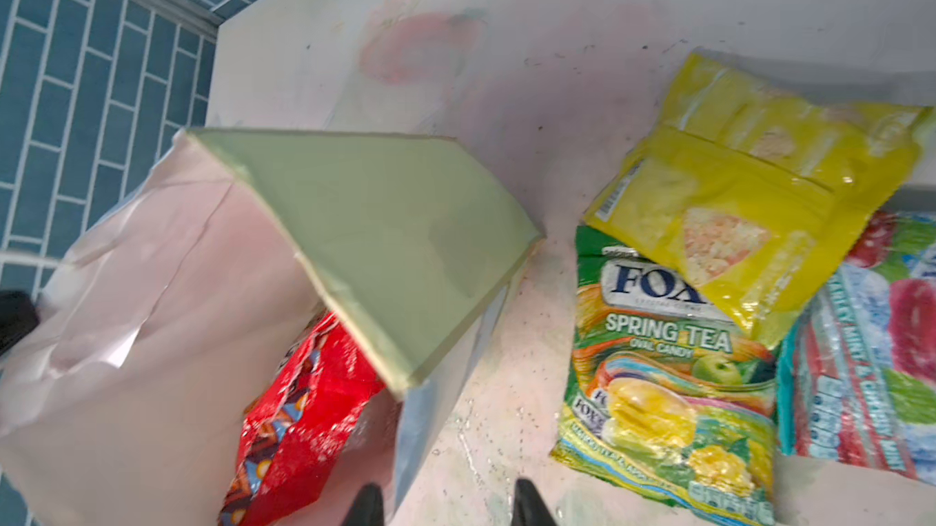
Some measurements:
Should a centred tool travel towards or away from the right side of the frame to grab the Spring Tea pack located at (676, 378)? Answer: towards
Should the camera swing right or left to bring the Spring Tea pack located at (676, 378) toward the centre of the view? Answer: right
